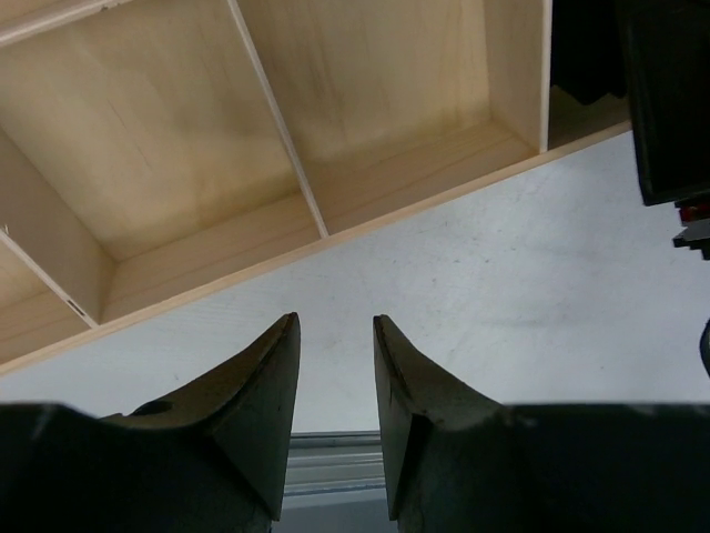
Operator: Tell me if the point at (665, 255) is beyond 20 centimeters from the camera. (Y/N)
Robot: Y
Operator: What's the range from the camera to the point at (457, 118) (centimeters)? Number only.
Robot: 22.7
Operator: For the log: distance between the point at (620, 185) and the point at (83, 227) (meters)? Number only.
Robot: 0.325
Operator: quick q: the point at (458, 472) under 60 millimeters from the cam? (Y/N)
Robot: Y
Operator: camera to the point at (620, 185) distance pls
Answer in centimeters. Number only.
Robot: 29.4
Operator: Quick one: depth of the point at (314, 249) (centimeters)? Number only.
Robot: 19.6
